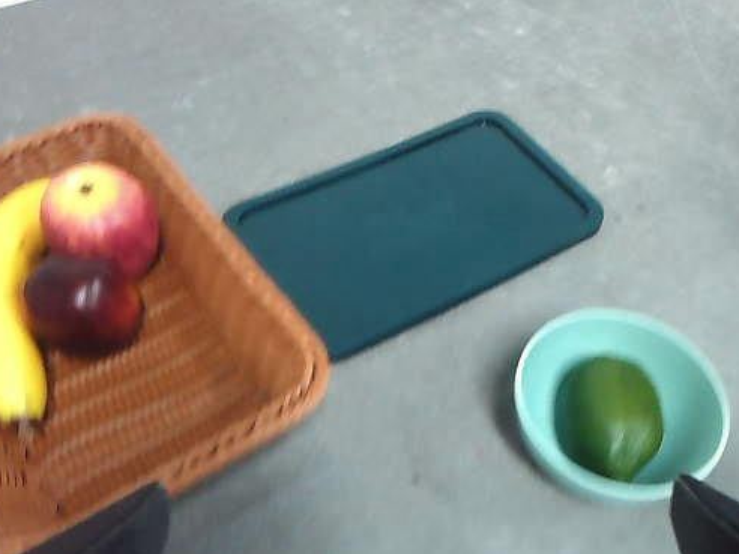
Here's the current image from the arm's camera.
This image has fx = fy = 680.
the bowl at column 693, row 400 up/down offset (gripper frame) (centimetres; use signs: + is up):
-11.0
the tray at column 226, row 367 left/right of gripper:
left
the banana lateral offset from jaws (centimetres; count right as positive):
-26.3
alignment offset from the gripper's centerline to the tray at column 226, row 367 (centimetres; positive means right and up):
[-12.7, -10.2]
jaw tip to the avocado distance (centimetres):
29.6
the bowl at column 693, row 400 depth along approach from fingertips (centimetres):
26.6
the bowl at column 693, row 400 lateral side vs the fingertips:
right
